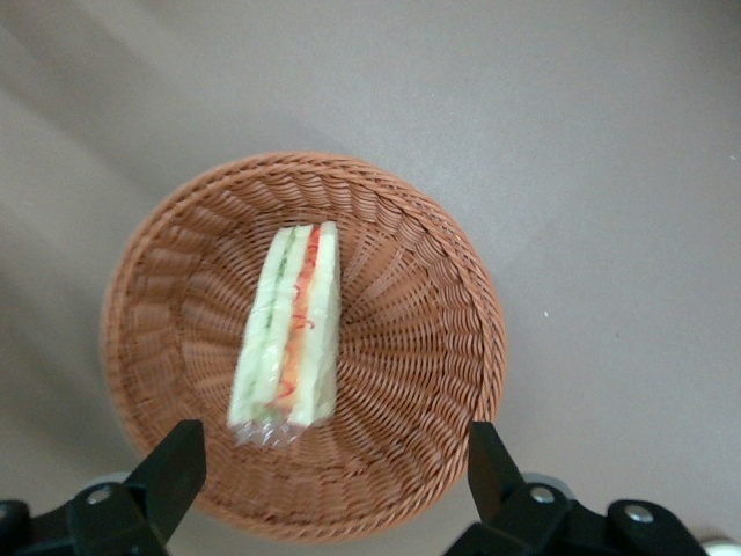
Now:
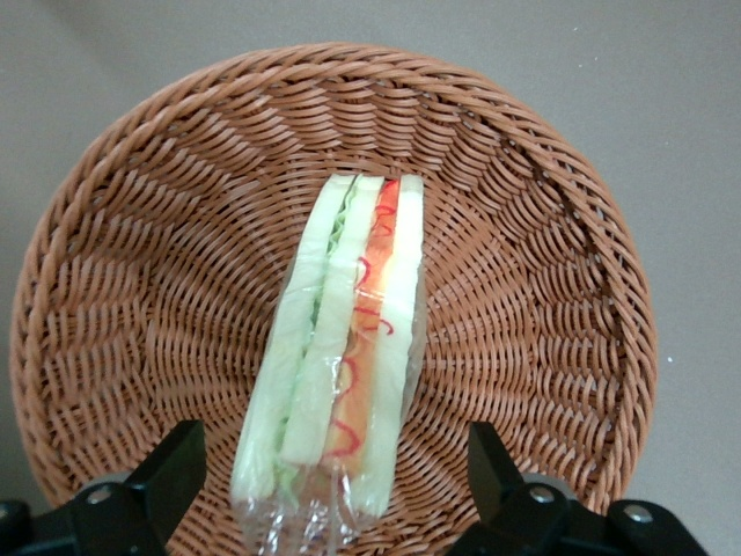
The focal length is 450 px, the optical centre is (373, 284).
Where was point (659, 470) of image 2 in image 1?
[553, 394]
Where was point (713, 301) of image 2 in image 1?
[570, 268]
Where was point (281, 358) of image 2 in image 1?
[250, 350]
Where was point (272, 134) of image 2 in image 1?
[237, 209]
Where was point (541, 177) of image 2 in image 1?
[406, 214]
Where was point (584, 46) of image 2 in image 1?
[440, 107]
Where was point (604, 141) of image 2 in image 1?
[468, 169]
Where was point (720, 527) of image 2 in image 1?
[605, 429]
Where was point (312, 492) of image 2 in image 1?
[270, 418]
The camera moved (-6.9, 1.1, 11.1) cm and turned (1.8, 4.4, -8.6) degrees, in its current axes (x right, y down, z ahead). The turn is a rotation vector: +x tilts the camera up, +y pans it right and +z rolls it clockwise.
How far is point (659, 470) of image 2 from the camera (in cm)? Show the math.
Same point in image 1: (553, 394)
Lens distortion: small
Corrected for the turn = (553, 394) rotated by (-1.8, -4.4, 8.6) degrees = (497, 429)
Parallax in x = 497 - 659 = -162 px
Pixels from centre = 497 - 373 = 124 px
Depth = (focal length · move right - pixels from centre · move ahead) / parallax = (450 · (-6.9) - 124 · 11.1) / (-162) = (-3105 - 1376.4) / (-162) = -4481.4 / (-162) = 27.7 cm
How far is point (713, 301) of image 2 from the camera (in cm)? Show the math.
Same point in image 1: (570, 268)
Lens distortion: small
Corrected for the turn = (570, 268) rotated by (-1.8, -4.4, 8.6) degrees = (529, 309)
Parallax in x = 529 - 713 = -184 px
Pixels from centre = 529 - 373 = 156 px
Depth = (focal length · move right - pixels from centre · move ahead) / parallax = (450 · (-6.9) - 156 · 11.1) / (-184) = (-3105 - 1731.6) / (-184) = -4836.6 / (-184) = 26.3 cm
